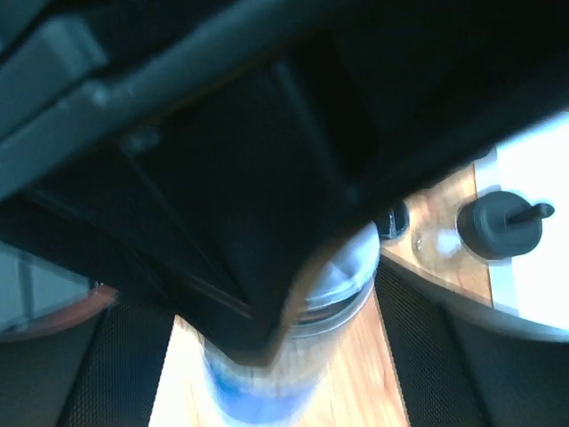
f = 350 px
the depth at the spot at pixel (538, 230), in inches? 11.0 inches.
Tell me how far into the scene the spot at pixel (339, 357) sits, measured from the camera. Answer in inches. 13.4 inches.
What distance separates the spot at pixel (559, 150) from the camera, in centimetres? 43.4 centimetres.
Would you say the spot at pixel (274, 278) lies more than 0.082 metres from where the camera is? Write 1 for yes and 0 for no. 0
